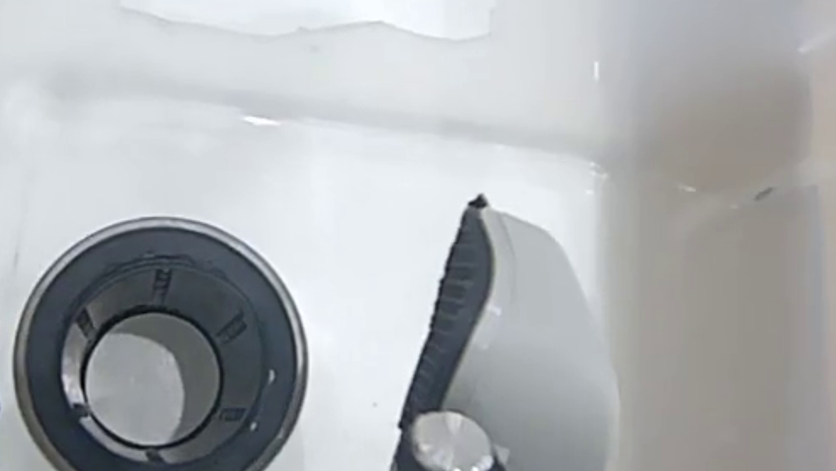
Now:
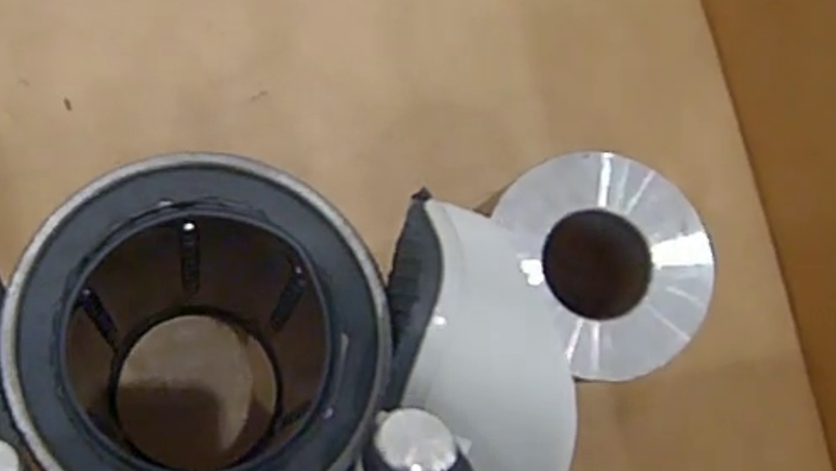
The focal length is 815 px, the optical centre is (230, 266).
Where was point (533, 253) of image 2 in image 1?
out of view
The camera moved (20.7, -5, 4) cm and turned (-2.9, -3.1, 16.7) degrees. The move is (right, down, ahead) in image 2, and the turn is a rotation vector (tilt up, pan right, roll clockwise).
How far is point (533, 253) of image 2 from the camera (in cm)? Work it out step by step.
Same point in image 1: out of view, so can't triangulate
Estimated depth ≈ 13.1 cm
